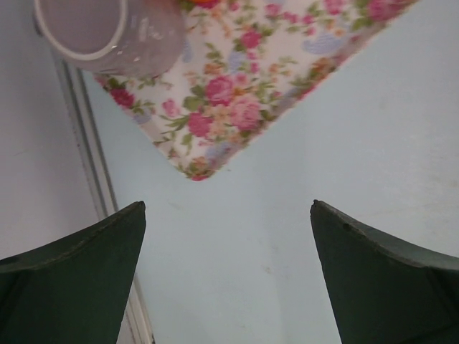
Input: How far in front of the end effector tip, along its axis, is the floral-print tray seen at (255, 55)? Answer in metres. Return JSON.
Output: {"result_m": 0.168}
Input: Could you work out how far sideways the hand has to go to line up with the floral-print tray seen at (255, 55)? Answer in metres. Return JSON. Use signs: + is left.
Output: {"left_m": -0.024}
